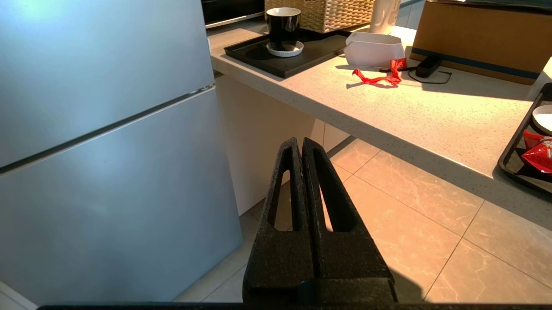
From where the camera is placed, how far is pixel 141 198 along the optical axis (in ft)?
2.530

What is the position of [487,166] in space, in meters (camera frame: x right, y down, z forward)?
(0.324, 0.017, 0.425)

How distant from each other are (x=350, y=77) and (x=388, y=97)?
4.73 inches

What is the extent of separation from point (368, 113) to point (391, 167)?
120.2cm

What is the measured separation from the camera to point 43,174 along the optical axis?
0.576 meters

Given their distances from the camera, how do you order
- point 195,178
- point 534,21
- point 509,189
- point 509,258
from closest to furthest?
point 509,189
point 534,21
point 195,178
point 509,258

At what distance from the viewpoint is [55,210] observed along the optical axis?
24.60 inches

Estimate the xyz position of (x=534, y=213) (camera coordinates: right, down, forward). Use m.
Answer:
(0.361, 0.081, 0.388)

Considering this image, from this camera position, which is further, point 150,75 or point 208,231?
point 208,231

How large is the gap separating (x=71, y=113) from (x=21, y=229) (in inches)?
11.12

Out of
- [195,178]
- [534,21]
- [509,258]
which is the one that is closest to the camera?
[534,21]

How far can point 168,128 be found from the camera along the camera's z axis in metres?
0.732

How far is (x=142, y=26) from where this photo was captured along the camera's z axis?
0.580m

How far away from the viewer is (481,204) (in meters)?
1.408

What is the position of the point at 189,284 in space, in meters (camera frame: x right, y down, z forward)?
(-0.355, 0.518, 1.114)

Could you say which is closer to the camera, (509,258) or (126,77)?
(126,77)

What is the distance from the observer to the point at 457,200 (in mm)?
1428

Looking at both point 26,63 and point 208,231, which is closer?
point 26,63

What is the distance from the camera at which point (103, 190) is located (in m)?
0.684

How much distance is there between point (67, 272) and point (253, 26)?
0.945 meters

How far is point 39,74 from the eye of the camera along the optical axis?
1.636ft

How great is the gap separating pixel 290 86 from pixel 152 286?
2.758ft

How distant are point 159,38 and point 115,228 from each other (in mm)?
517
